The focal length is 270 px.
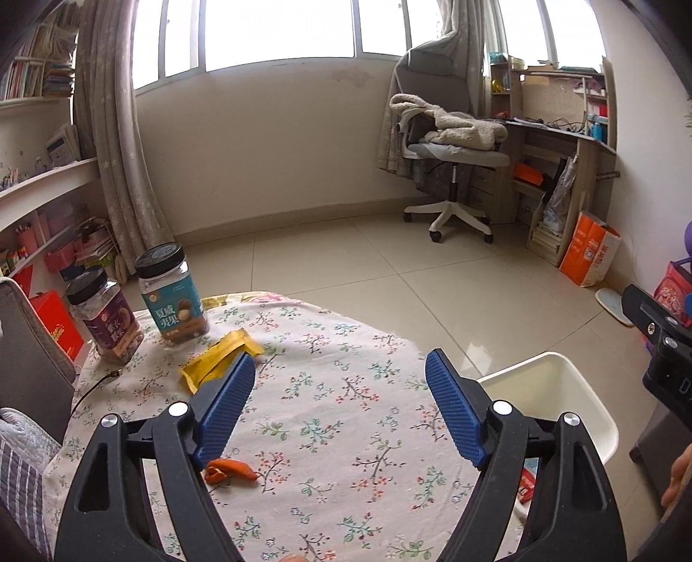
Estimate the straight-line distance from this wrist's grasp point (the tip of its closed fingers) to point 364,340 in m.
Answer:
0.29

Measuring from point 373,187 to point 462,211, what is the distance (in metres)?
0.58

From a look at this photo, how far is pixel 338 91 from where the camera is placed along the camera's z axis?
1.25 meters

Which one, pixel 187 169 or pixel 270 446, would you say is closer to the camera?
pixel 270 446

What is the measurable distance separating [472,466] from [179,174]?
5.637ft

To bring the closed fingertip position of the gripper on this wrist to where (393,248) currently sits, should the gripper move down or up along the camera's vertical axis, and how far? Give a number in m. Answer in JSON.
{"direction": "up", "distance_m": 0.220}

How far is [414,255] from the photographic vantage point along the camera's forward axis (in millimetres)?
1199

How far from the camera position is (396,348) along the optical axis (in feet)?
1.28

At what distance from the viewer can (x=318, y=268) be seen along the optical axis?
115.0 cm

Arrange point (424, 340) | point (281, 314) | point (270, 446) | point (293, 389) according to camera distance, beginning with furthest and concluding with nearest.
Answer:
point (424, 340), point (281, 314), point (293, 389), point (270, 446)

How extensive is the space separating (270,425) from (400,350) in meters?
0.21

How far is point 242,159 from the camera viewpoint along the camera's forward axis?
4.379ft

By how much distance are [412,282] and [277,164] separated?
102.4cm

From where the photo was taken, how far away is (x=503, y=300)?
2.889ft

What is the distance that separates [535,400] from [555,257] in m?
1.10

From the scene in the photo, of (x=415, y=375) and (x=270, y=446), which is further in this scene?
(x=415, y=375)

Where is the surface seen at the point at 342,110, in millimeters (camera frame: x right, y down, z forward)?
(7, -1030, 1324)

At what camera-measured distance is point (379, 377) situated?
34.4 centimetres

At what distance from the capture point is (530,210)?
1.46 meters

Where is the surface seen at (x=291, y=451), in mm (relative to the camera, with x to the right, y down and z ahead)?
(-57, 188, 259)

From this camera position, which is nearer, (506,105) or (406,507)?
(406,507)

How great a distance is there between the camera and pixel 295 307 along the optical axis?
506mm

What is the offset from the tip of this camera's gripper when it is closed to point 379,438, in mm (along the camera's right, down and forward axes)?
(44, 139, 137)

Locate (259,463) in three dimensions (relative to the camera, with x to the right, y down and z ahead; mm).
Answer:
(-93, 202, 245)

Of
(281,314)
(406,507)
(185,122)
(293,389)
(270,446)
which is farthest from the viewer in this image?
(185,122)

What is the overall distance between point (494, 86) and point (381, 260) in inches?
65.97

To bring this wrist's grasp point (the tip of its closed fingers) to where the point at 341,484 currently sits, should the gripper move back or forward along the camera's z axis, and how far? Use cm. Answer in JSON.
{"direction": "forward", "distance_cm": 9.2}
